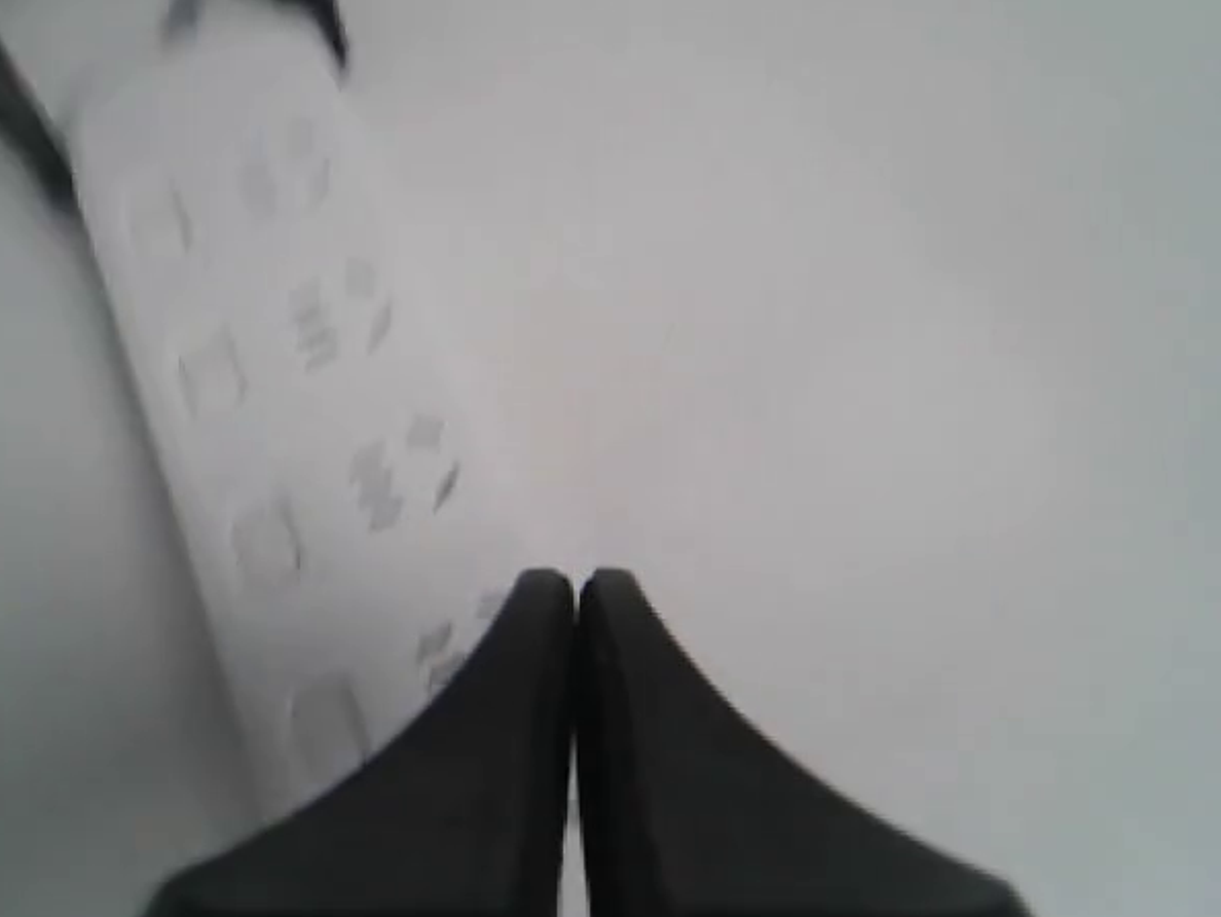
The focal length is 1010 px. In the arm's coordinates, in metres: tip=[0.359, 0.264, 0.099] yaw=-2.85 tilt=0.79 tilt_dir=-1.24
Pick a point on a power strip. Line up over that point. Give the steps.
Power strip: at (350, 527)
Spot straight below the gripper: (577, 788)
Offset right in the image ≈ -0.053 m
Offset up in the image ≈ 0.054 m
Image right, in the arm's axes = (cos(yaw), sin(yaw)) = (cos(-2.85), sin(-2.85)) = (-0.958, -0.287)
Image up, in the arm's axes = (-sin(yaw), cos(yaw)) = (0.287, -0.958)
Move = offset right × image right + offset up × image up = -0.053 × (-0.958, -0.287) + 0.054 × (0.287, -0.958) = (0.066, -0.037) m
Target = tip + move = (0.359, 0.264) + (0.066, -0.037) = (0.425, 0.227) m
Distance to move = √(0.066² + (-0.037)²) = 0.076 m
Lined up before the move (within 0.02 m)? 0.076 ≥ 0.02, so no
